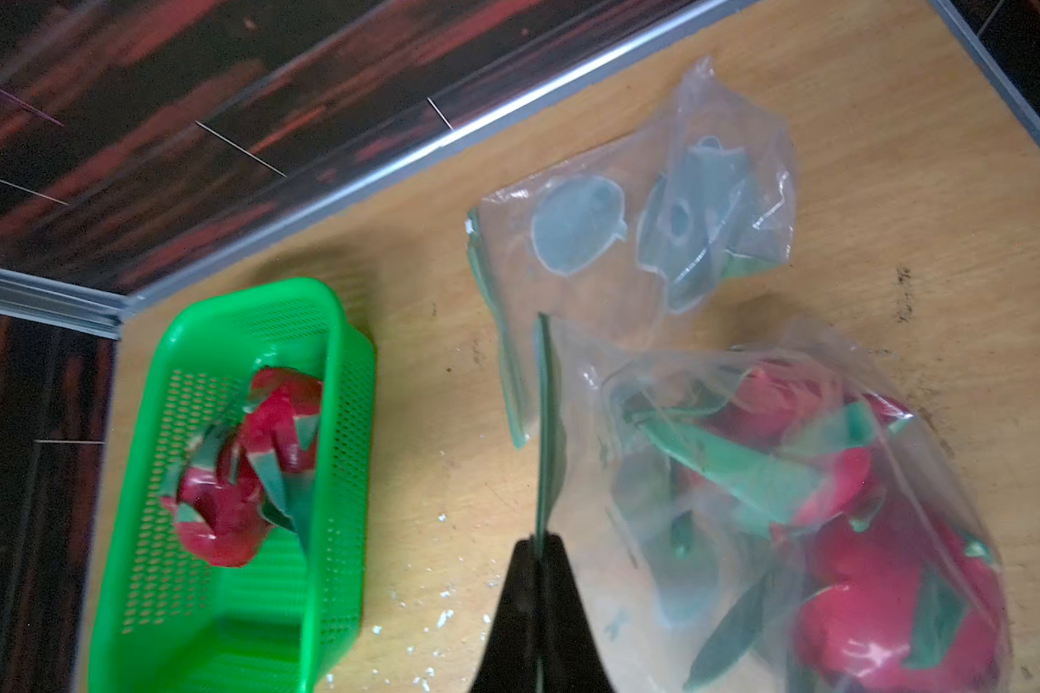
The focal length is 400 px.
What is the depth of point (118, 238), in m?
0.577
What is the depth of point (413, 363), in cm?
45.0
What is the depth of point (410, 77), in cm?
45.4
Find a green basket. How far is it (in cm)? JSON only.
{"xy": [354, 442], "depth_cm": 40.3}
